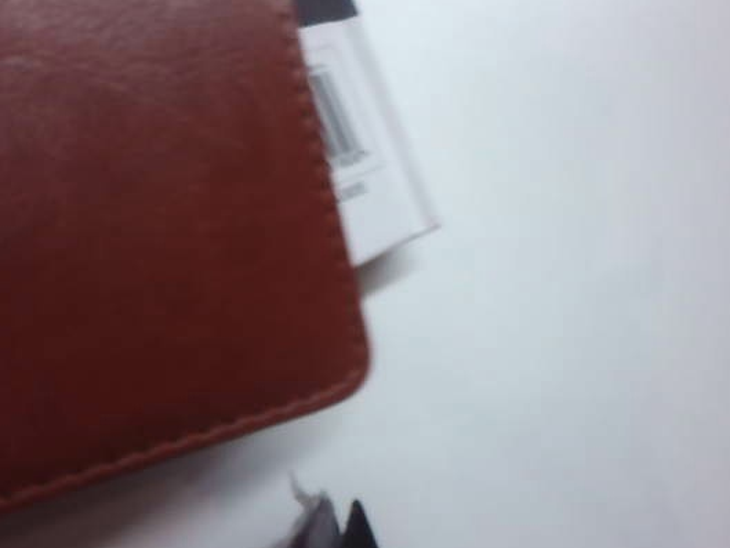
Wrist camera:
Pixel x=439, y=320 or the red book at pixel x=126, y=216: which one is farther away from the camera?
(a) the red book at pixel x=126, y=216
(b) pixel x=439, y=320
(b) pixel x=439, y=320

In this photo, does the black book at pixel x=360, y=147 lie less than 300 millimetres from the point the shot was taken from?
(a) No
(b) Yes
(b) Yes

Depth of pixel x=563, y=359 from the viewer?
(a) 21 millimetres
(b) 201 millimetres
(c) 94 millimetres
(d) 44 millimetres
(b) 201 millimetres

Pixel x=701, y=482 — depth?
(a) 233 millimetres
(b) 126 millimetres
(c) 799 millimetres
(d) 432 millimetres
(a) 233 millimetres

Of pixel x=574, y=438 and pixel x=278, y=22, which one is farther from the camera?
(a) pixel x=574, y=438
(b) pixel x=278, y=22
(a) pixel x=574, y=438

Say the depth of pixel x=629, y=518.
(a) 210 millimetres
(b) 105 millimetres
(a) 210 millimetres

